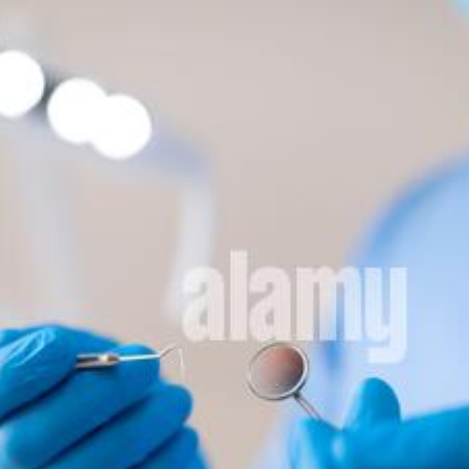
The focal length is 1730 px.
What depth does the camera see the blue latex glove seen at (84, 447) at in centimetres?
Answer: 70.9
Camera-to-point (426, 324) range in centimetres?
Answer: 90.8
Please compute the straight-line distance between the dental mirror head seen at (281, 374) and the blue latex glove seen at (84, 447). I need it in centimetres.
Answer: 12.9
Less than 100 centimetres from the camera: is that where the dental mirror head seen at (281, 374) is?
Answer: Yes
What is the distance between the camera and point (44, 351) in centimetres?
Answer: 67.5
From the camera, how far is point (75, 401) in centimetres?
Answer: 68.6
How far from the camera would you say point (9, 71) is in centimetres?
Answer: 94.6
